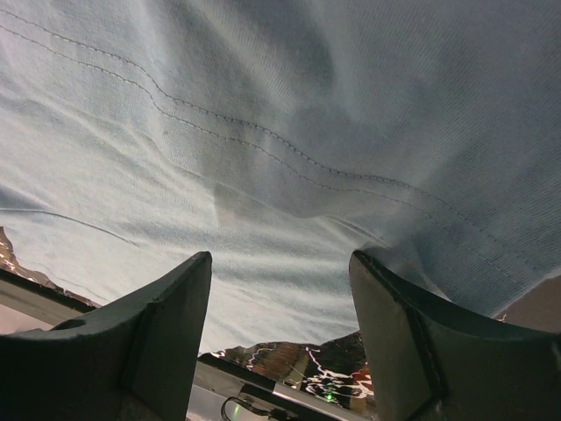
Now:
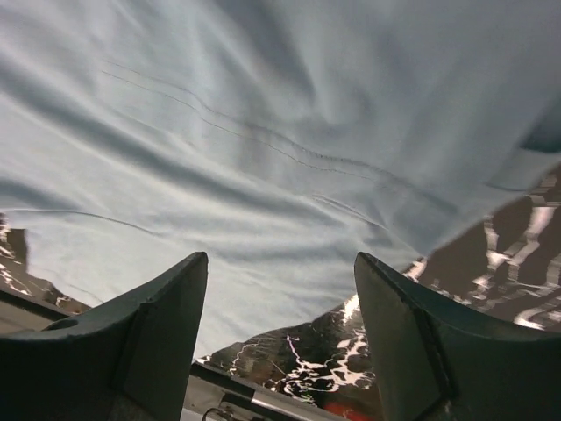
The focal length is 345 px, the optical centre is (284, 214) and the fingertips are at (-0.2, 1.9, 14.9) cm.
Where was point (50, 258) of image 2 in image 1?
[35, 253]
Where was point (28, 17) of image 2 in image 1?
out of view
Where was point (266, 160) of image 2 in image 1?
[257, 169]
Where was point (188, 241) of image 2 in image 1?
[169, 253]
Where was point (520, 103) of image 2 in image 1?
out of view
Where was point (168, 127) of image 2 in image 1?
[113, 115]
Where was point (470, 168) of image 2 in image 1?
out of view
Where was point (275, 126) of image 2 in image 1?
[268, 122]
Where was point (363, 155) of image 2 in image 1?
[401, 172]
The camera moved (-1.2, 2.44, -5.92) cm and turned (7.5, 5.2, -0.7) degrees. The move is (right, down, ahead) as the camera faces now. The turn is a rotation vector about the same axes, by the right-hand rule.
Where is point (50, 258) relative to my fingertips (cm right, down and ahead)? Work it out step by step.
Same point in image 1: (35, 253)
Lens distortion: small
With the camera's turn undone = (35, 253) rotated by (-7.5, -5.2, 0.7) degrees = (-24, 301)
Shift in x = -24 - 50 = -74 px
Pixels from centre = -24 - 284 = -308 px
Depth = (focal length * move right - pixels from centre * move ahead) / shift = (345 * (-1.2) - (-308) * (-5.92)) / (-74) = (-414 - 1823.36) / (-74) = -2237.36 / (-74) = 30.2 cm
Right of the camera: about -20.8 cm
Down from the camera: about 3.9 cm
From the fingertips = (right, down, depth) - fingertips = (-20.8, 3.9, 30.2) - (-0.2, 1.9, 14.9) = (-20.6, 2.0, 15.3) cm
Between the fingers? no
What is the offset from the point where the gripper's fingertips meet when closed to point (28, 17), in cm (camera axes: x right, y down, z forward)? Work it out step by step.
Same point in image 1: out of view, so can't triangulate
Depth: about 16.1 cm
Right of the camera: about -12.1 cm
Down from the camera: about -9.3 cm
From the fingertips = (right, down, depth) - fingertips = (-12.1, -9.3, 16.1) - (-0.2, 1.9, 14.9) = (-11.9, -11.2, 1.2) cm
Between the fingers? no
